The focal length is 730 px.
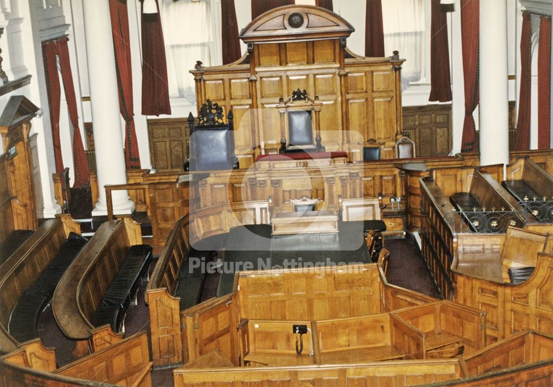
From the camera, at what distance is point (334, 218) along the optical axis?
356 inches

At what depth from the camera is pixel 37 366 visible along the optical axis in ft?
20.3

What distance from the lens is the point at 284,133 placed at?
12867 millimetres

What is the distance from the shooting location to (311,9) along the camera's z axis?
13.0 meters

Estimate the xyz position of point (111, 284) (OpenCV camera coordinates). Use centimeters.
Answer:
(-194, 107, 860)

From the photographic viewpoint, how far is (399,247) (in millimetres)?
10812

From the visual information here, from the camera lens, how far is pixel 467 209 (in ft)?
33.1

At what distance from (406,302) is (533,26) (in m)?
8.93

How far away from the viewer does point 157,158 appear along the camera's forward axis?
15.4 meters

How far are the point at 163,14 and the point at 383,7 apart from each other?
461 centimetres

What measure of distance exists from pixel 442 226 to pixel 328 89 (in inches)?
204

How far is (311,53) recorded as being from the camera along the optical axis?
13.4 m

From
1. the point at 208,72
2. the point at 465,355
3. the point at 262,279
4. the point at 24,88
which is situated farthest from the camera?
the point at 208,72

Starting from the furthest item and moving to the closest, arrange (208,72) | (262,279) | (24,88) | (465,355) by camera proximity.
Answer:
(208,72), (24,88), (262,279), (465,355)

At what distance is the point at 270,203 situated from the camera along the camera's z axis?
1027 cm

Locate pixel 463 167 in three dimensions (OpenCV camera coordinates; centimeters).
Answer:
(283, -39, 1107)

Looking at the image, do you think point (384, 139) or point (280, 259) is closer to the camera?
point (280, 259)

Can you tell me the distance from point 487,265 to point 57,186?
6.98 meters

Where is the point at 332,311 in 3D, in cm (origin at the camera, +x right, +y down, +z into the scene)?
(63, 132, 821)

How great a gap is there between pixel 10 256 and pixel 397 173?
5.79m

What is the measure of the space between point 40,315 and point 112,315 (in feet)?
5.10

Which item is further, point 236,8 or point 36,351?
point 236,8

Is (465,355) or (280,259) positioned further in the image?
(280,259)
